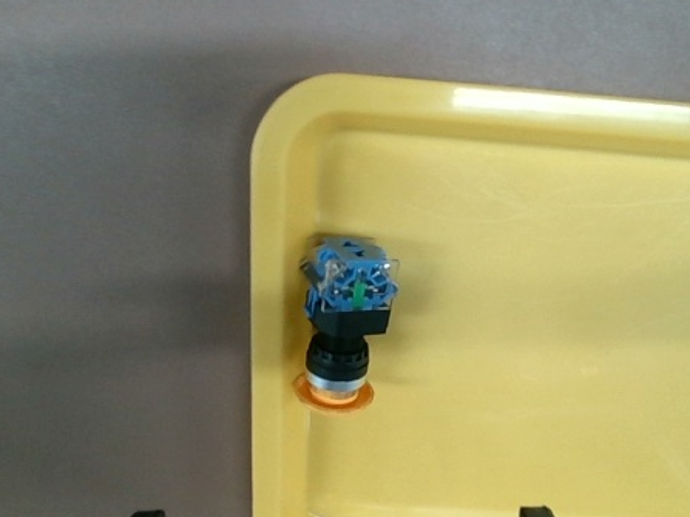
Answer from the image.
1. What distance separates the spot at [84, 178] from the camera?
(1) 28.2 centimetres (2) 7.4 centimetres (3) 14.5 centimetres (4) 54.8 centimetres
1
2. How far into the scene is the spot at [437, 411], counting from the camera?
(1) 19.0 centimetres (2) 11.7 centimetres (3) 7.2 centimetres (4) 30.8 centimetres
4
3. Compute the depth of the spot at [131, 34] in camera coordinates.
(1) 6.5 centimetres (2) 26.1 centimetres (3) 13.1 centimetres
2
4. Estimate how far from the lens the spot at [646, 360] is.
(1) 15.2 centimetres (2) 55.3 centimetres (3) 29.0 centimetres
3
